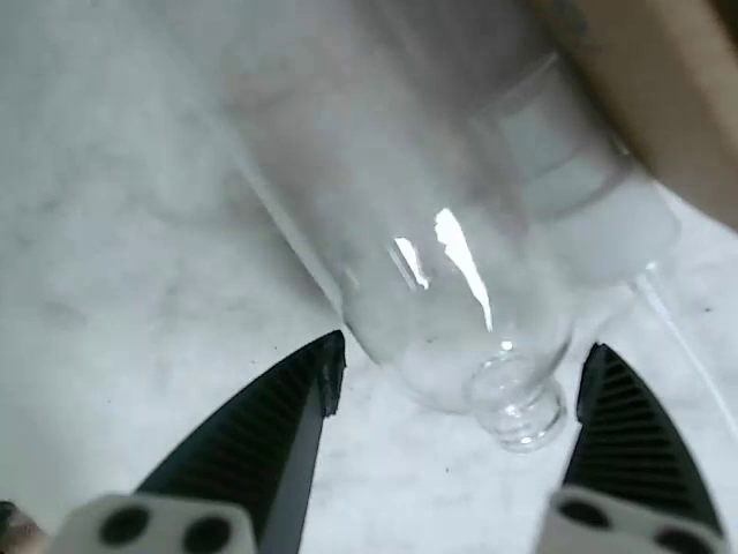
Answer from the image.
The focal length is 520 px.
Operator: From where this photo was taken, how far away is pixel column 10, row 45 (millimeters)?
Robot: 110 millimeters
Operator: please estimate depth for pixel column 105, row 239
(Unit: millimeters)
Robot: 130 millimeters
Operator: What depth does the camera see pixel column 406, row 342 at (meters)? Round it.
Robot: 0.14 meters
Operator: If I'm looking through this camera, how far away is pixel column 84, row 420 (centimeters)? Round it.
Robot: 15 centimeters
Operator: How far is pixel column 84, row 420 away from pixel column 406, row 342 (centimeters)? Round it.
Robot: 10 centimeters
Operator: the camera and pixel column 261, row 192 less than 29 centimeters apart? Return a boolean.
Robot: true
